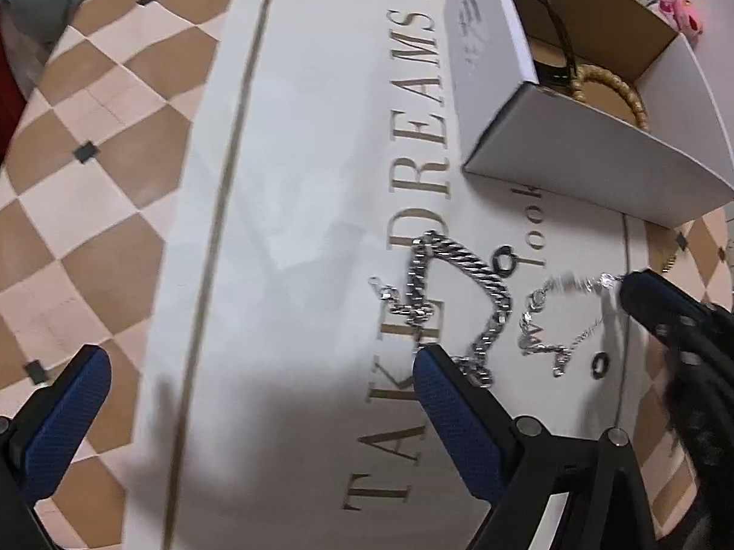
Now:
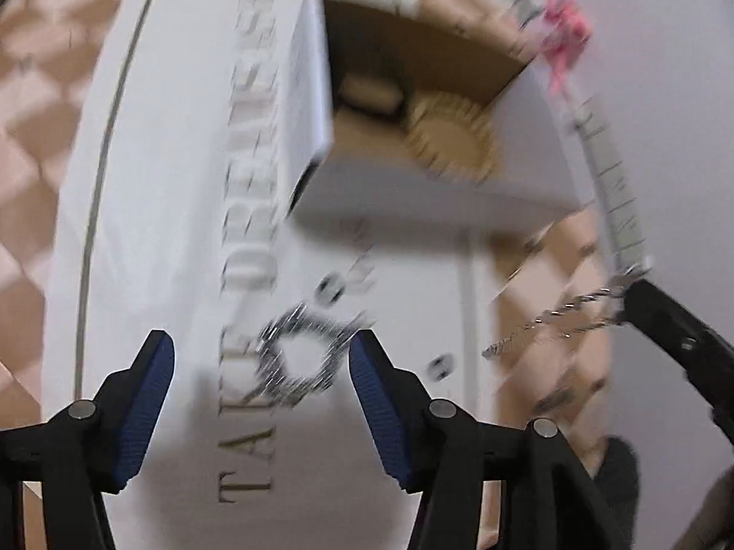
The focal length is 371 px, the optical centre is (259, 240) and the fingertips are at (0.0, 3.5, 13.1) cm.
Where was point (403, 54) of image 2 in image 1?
[564, 11]
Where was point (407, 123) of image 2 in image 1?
[573, 83]
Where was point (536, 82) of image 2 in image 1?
[689, 53]
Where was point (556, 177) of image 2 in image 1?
[718, 156]
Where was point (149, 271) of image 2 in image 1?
[298, 222]
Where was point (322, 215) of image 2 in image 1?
[496, 176]
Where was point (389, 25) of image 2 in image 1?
out of view
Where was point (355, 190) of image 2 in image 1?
[543, 140]
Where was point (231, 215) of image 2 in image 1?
[398, 166]
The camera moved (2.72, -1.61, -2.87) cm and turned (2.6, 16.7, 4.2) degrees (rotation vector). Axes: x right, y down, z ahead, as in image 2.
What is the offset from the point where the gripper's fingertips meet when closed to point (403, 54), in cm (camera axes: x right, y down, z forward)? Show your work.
Same point in image 1: (564, 11)
Lens distortion: too large to triangulate
Estimated depth ≈ 21.1 cm
Right of the camera ≈ 9.5 cm
Down from the camera ≈ -12.4 cm
Offset = (right, down, depth) - fingertips = (9.5, -12.4, 21.1) - (0.0, 3.5, 13.1) = (9.5, -15.9, 8.0) cm
If I closed now, would that point be between the fingertips? no
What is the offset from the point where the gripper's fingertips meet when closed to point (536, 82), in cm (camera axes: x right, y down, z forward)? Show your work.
Same point in image 1: (689, 53)
Lens distortion: too large to triangulate
Estimated depth ≈ 19.6 cm
Right of the camera ≈ 20.2 cm
Down from the camera ≈ -11.5 cm
Offset = (right, down, depth) - fingertips = (20.2, -11.5, 19.6) - (0.0, 3.5, 13.1) = (20.2, -15.0, 6.5) cm
If I closed now, would that point be between the fingertips? no
